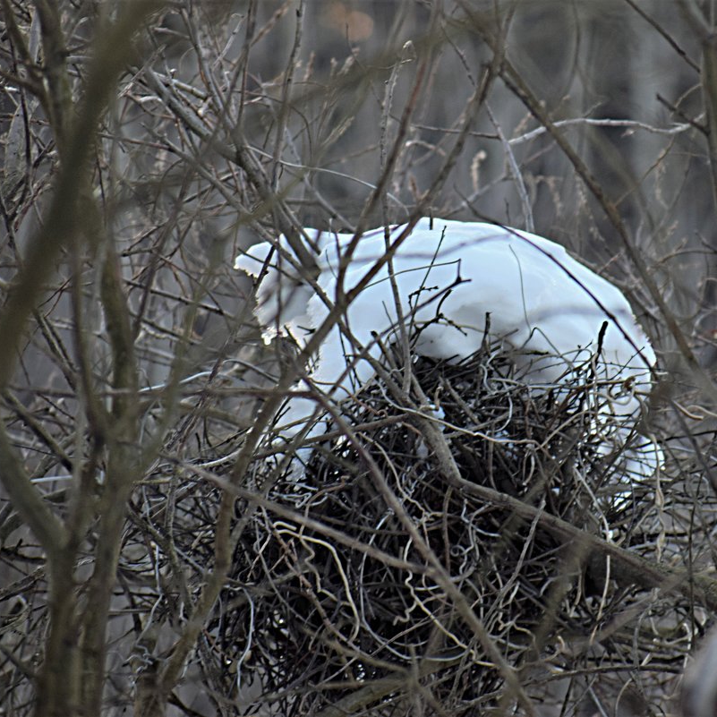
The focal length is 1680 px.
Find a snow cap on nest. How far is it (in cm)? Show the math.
Location: (452, 301)
Opposite edges: (235, 265), (635, 323)
Apparent size = √((635 − 235)² + (323 − 265)²) = 404 px
Physical size ≈ 37.0 cm
Depth = focal length × physical size ÷ apparent size = 1680 × 37.0 ÷ 404 = 153.9 cm
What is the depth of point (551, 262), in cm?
158.1
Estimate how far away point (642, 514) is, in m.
1.534
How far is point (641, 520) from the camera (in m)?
1.537
